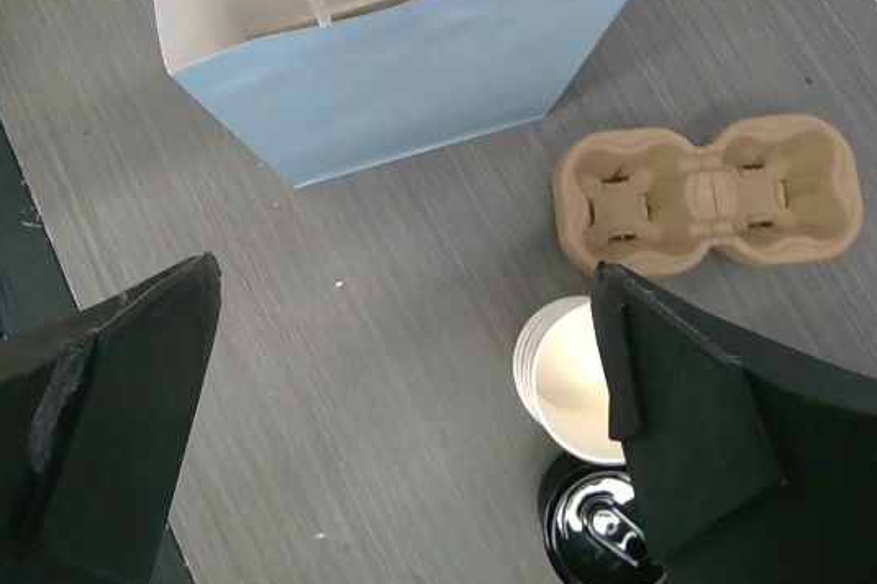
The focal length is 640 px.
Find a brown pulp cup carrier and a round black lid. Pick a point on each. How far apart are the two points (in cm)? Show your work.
Brown pulp cup carrier: at (766, 194), depth ≈ 49.3 cm
Round black lid: at (592, 533), depth ≈ 41.8 cm
Offset across the image ≈ 27.2 cm
Depth offset = 49.3 - 41.8 = 7.5 cm
Straight-line distance = sqrt(offset across the image^2 + depth offset^2) = sqrt(27.2^2 + 7.5^2) = 28.2 cm
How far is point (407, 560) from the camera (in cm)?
47.3
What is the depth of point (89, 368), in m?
0.09
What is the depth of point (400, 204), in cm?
51.2
